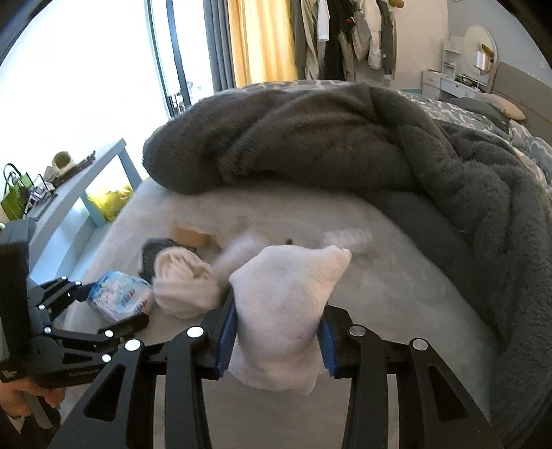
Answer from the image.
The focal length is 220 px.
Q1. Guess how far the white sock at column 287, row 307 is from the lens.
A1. 8.5 cm.

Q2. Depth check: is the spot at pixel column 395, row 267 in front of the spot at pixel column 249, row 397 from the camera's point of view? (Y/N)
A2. N.

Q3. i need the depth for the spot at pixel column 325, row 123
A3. 25.9 cm.

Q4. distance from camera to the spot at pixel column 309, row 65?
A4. 128.5 cm.

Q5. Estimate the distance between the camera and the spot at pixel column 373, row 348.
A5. 6.1 cm.

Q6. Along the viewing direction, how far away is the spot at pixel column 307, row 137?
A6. 25.6 cm.

